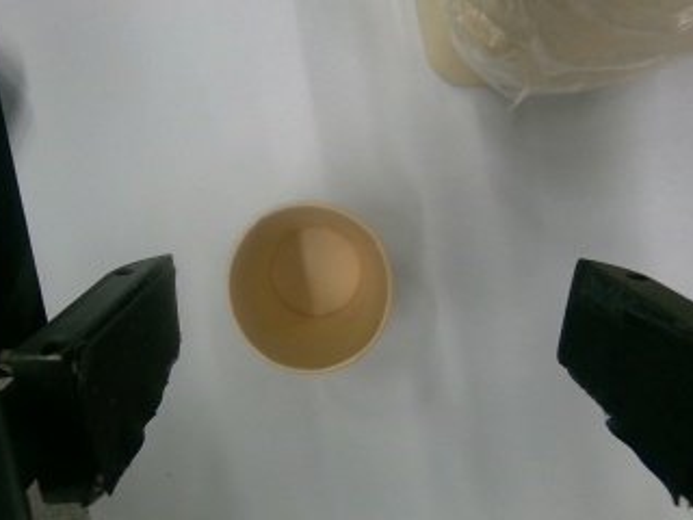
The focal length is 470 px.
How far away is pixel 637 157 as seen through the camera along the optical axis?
280mm

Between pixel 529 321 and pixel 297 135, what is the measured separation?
177 millimetres

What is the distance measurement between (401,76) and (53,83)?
0.682ft

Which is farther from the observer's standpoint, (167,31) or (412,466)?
(412,466)

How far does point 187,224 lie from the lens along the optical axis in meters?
0.280

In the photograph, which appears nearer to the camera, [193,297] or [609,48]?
[609,48]

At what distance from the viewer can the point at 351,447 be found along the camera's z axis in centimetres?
29.3

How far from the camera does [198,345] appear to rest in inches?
11.27

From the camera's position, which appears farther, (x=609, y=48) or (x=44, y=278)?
(x=44, y=278)

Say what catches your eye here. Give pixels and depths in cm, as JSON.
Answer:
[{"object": "tub", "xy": [577, 42], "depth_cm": 16.8}, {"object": "cup", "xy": [310, 284], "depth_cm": 28.0}]

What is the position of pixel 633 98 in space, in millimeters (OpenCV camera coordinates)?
(164, -93, 277)

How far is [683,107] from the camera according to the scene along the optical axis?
278 mm

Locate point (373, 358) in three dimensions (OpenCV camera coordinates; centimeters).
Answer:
(1.6, 6.0, 28.8)

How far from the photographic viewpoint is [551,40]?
16.7 centimetres

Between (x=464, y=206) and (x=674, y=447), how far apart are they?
22.4 centimetres

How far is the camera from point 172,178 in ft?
0.910

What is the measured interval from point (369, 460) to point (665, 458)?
9.76 inches

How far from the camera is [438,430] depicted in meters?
0.292
